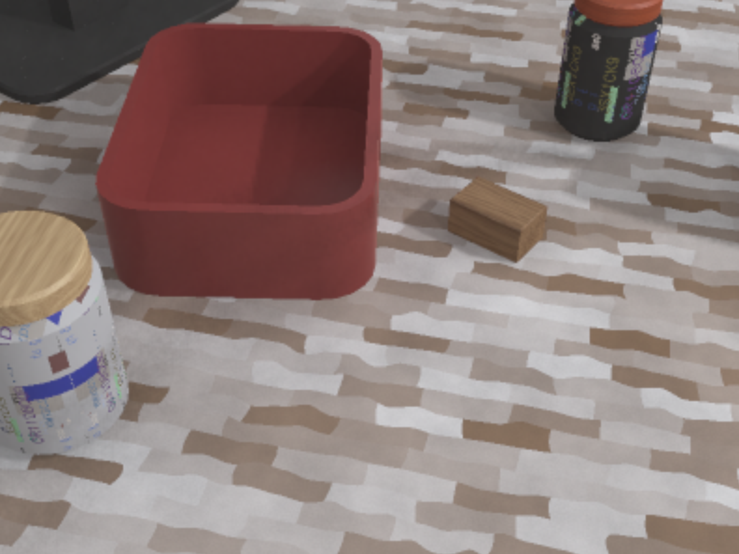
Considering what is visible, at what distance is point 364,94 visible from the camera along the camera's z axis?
2.308ft

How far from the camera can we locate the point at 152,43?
2.199ft

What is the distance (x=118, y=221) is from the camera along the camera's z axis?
55.0 centimetres

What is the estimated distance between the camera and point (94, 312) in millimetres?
459

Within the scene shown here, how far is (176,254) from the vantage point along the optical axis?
1.832ft

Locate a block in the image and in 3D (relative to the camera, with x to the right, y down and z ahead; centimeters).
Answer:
(497, 219), at (7.4, -3.3, 59.2)

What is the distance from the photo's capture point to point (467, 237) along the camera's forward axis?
615mm

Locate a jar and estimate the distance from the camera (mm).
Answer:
[32,331], 439 mm

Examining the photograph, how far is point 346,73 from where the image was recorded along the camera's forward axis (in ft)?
2.308
